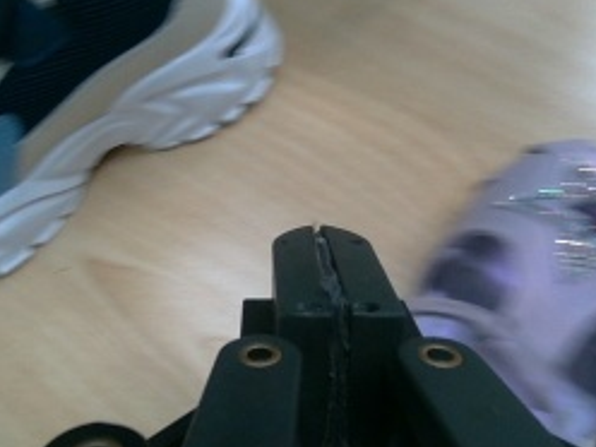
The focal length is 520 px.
Of the point at <258, 183> and the point at <438, 20>, which has the smaller depth? The point at <258, 183>
Give the depth of the point at <340, 445> relative to the camera. Round it. Spell it out. Eight centimetres
Find the distance between the point at <440, 243> and the camera. Round it. Spell it out. Twenty centimetres
If you stretched a string from the point at <340, 445> straight to the point at <440, 243>, how long would it be? Round it. Spell it out. Thirteen centimetres
